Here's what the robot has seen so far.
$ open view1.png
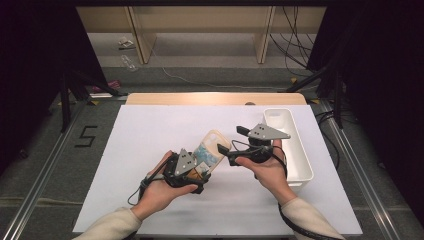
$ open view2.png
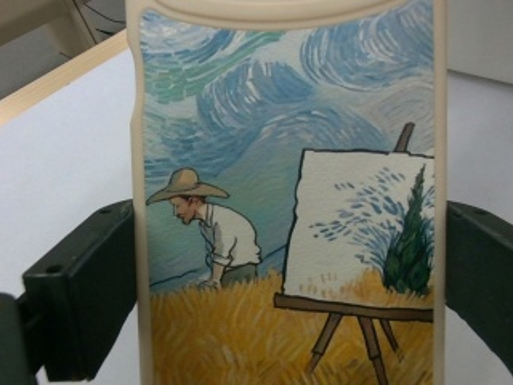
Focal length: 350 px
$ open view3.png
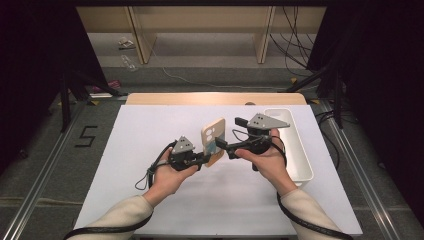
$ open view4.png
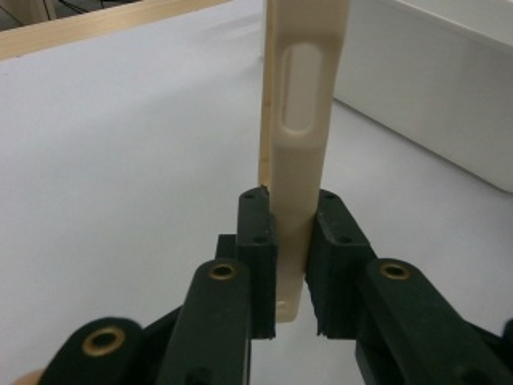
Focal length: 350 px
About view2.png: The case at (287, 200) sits 7.9 cm from the camera.
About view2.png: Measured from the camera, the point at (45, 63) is 189.3 cm away.
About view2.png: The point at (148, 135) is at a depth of 8.1 cm.
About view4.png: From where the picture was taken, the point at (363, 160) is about 27.3 cm away.
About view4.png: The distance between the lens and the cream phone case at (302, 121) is 7.6 cm.
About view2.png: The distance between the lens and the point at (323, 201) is 7.9 cm.
